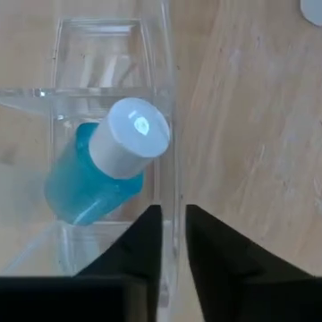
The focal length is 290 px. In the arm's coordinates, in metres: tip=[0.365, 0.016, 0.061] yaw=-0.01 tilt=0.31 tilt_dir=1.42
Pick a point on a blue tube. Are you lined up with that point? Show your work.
Blue tube: pixel (95, 177)
Going straight down, the gripper lands at: (156, 190)
Gap right in the picture ~ -0.028 m
Gap up in the picture ~ 0.015 m
Picture right, in the arm's axes = (cos(yaw), sin(yaw)) = (cos(-0.01), sin(-0.01)) = (1.000, -0.010)
Picture up, in the arm's axes = (-sin(yaw), cos(yaw)) = (0.010, 1.000)
Move = gap right * picture right + gap up * picture up = -0.028 * (1.000, -0.010) + 0.015 * (0.010, 1.000) = (-0.028, 0.015) m
Target = tip + move = (0.365, 0.016) + (-0.028, 0.015) = (0.337, 0.031) m
Length of the move = sqrt((-0.028)**2 + 0.015**2) = 0.032 m
Lined up (within 0.02 m)? 0.032 >= 0.02, so no
